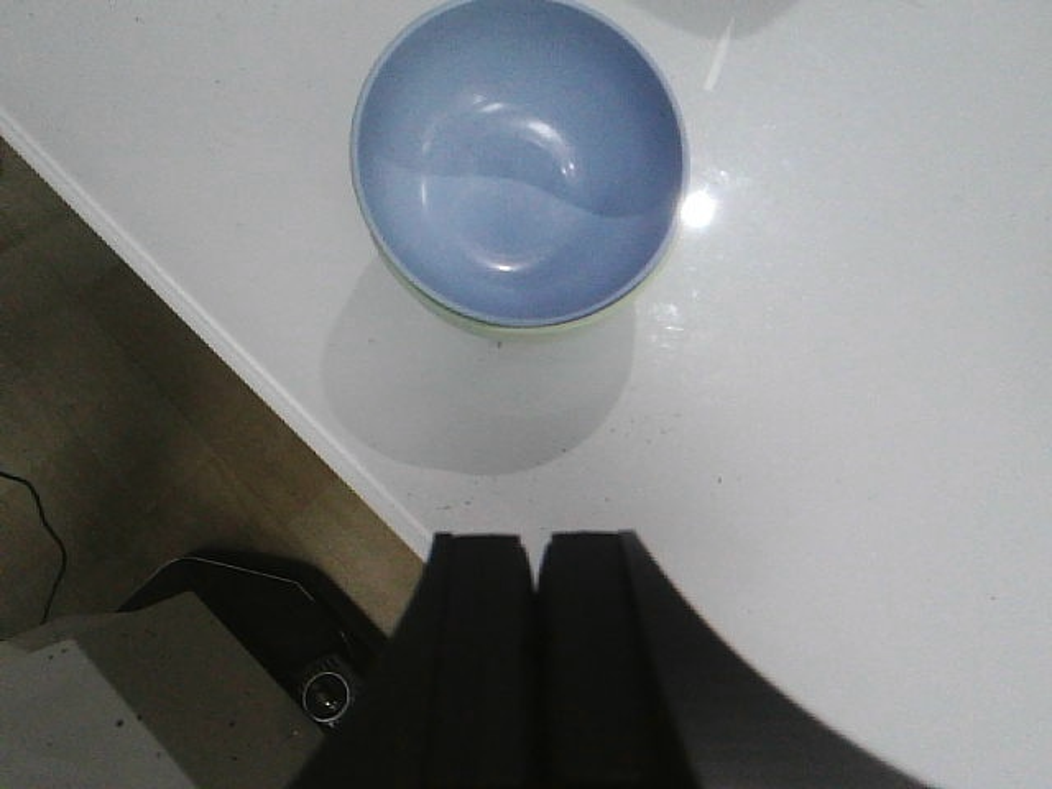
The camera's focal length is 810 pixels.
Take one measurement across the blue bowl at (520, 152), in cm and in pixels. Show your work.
Physical span ≈ 13.5 cm
Opposite edges: (352, 163), (684, 163)
Span in the image = 684 - 352 = 332 px
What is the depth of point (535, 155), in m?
0.381
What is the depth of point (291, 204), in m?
0.402
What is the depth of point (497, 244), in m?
0.376
